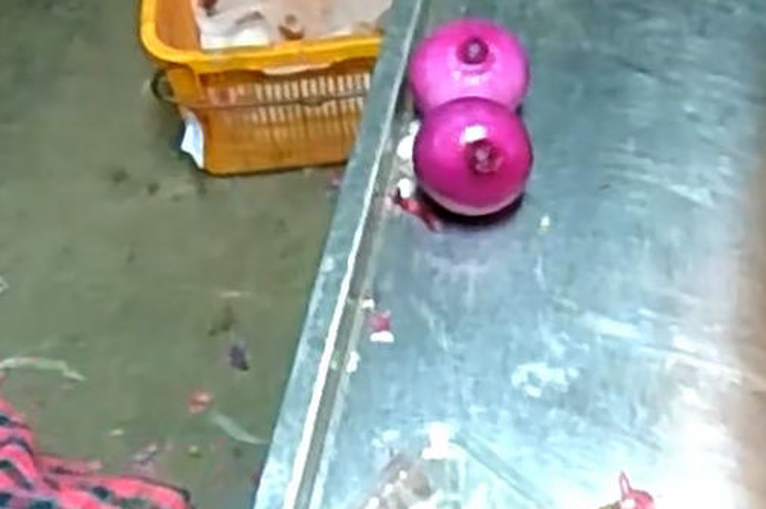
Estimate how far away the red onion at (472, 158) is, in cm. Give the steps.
Opposite edges: (473, 97), (473, 219)
Physical size ≈ 7.8 cm
Size in the image = 219 - 97 = 122 px
Focal length ≈ 1120 px
Depth = focal length * physical size / size in the image = 1120 * 7.8 / 122 = 71.6 cm
